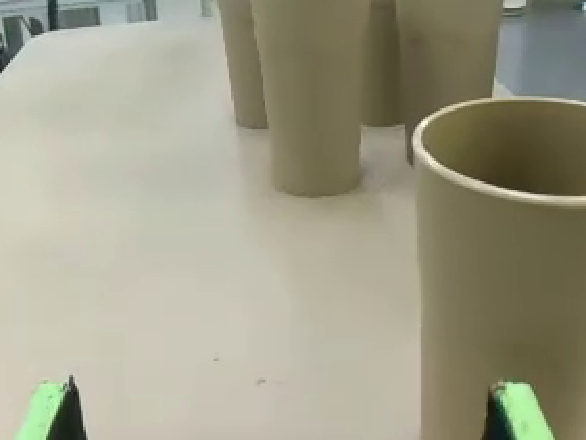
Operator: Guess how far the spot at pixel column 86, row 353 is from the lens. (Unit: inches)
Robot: roughly 15.8 inches
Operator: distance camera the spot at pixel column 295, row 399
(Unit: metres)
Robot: roughly 0.369 metres
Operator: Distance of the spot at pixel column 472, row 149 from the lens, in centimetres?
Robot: roughly 27.2 centimetres
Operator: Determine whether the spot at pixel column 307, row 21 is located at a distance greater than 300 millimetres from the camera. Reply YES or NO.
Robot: YES
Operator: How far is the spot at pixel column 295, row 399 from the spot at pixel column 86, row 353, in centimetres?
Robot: roughly 12.1 centimetres
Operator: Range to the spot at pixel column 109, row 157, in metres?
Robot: roughly 0.655 metres
